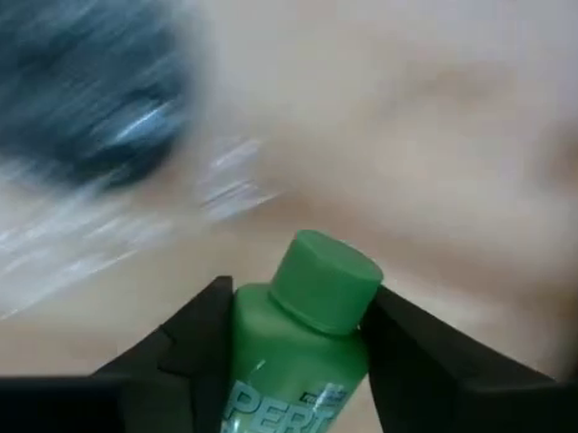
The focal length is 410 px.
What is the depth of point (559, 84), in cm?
16.2
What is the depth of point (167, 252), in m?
0.146
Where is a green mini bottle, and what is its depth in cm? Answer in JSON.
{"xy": [300, 355], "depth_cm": 8.0}
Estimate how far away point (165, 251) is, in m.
0.145
